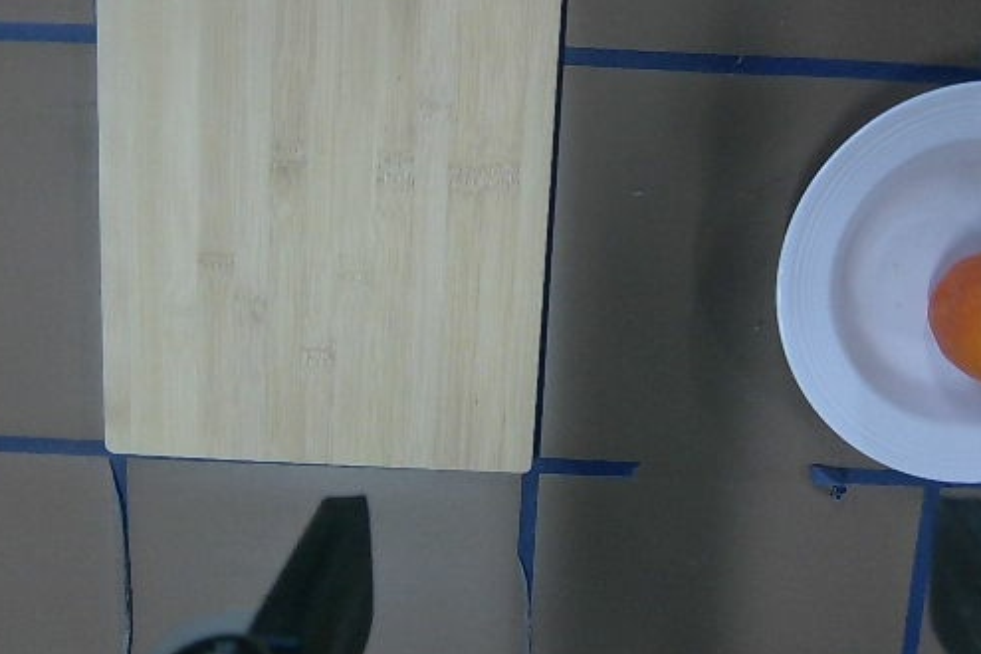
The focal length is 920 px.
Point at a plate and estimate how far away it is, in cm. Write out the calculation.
Location: (942, 181)
Edge pixels: (977, 84), (977, 480)
Span in the image = 480 - 84 = 396 px
True span ~ 22.2 cm
Distance = focal length * true span / span in the image = 920 * 22.2 / 396 = 51.6 cm
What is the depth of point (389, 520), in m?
0.547
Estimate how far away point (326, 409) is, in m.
0.524
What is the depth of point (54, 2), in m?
0.491
